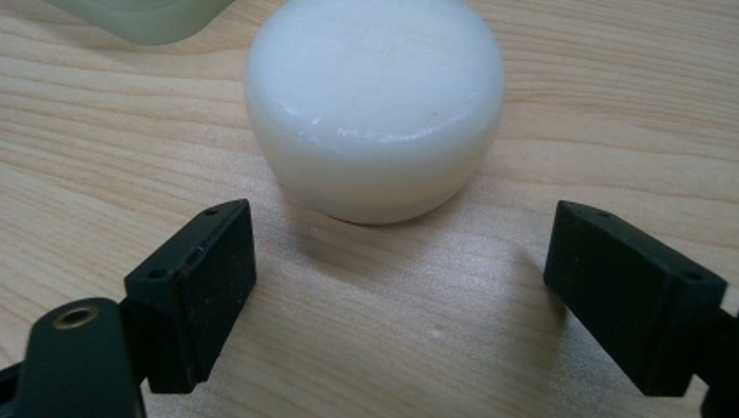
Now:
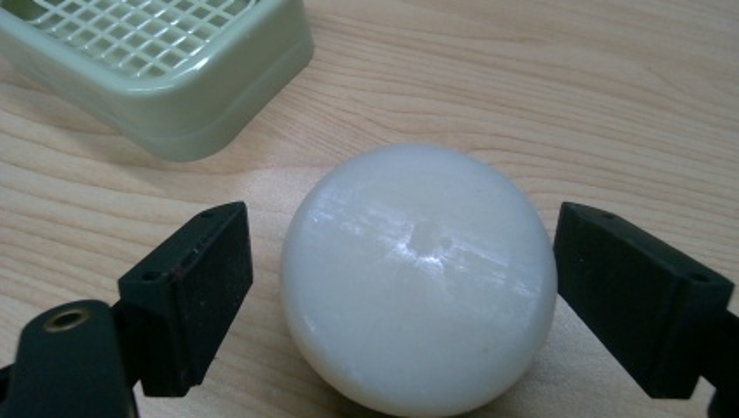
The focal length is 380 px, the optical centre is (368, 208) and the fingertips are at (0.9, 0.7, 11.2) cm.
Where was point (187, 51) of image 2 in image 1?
out of view
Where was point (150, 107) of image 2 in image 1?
out of view
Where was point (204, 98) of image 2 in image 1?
out of view
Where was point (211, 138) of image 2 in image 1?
[183, 18]
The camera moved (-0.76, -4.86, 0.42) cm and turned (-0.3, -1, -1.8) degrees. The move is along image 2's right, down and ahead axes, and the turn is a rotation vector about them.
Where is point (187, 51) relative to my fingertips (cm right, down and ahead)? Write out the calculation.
Same point in image 1: out of view, so can't triangulate
Depth by eye: about 12.6 cm
Right of the camera = (x - centre x) * depth / focal length = (187 - 368) * 12.6 / 380 = -6.0 cm
Down from the camera = (y - centre y) * depth / focal length = (51 - 208) * 12.6 / 380 = -5.2 cm
From the fingertips = (right, down, depth) - fingertips = (-6.0, -5.2, 12.6) - (0.9, 0.7, 11.2) = (-6.9, -5.9, 1.4) cm
Is that point where the fingertips would close? no
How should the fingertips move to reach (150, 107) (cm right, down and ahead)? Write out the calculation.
Same point in image 1: out of view, so can't triangulate
Depth by eye: about 11.9 cm
Right of the camera = (x - centre x) * depth / focal length = (150 - 368) * 11.9 / 380 = -6.8 cm
Down from the camera = (y - centre y) * depth / focal length = (107 - 208) * 11.9 / 380 = -3.2 cm
From the fingertips = (right, down, depth) - fingertips = (-6.8, -3.2, 11.9) - (0.9, 0.7, 11.2) = (-7.7, -3.9, 0.7) cm
Is that point where the fingertips would close? no
